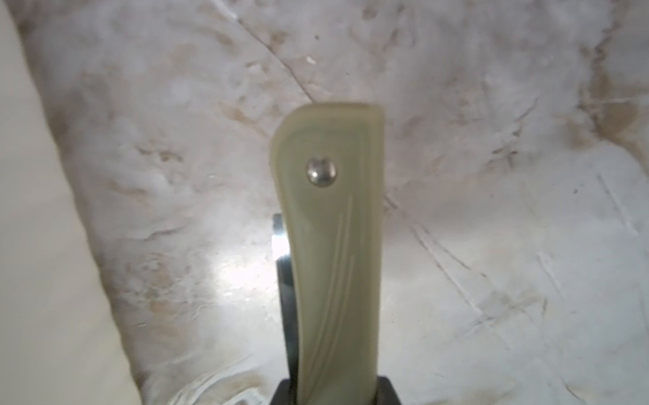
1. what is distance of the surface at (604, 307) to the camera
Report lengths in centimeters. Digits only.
13.0
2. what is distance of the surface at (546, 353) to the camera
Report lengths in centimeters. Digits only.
13.9
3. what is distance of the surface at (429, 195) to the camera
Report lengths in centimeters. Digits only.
11.9
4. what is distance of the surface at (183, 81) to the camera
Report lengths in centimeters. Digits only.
11.2
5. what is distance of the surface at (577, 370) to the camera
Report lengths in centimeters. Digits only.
14.2
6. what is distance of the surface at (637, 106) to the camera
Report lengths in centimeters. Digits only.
10.5
